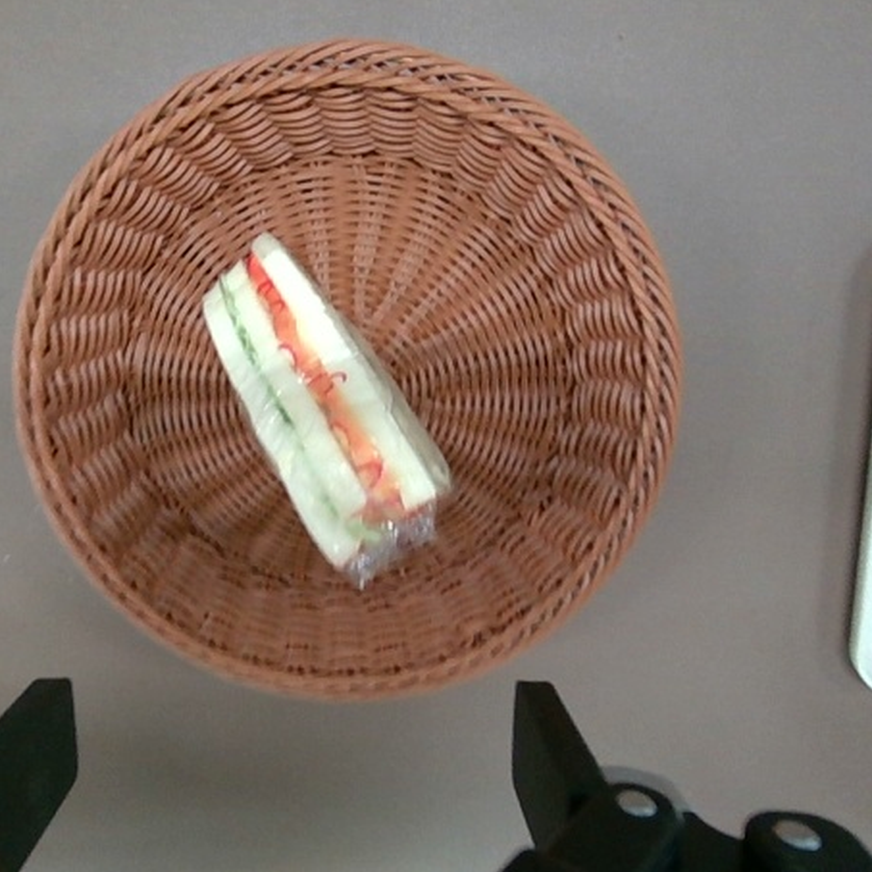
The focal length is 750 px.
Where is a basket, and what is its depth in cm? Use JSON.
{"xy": [563, 461], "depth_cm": 37.3}
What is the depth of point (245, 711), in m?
0.43
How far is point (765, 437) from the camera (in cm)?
39.0
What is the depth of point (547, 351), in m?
0.36
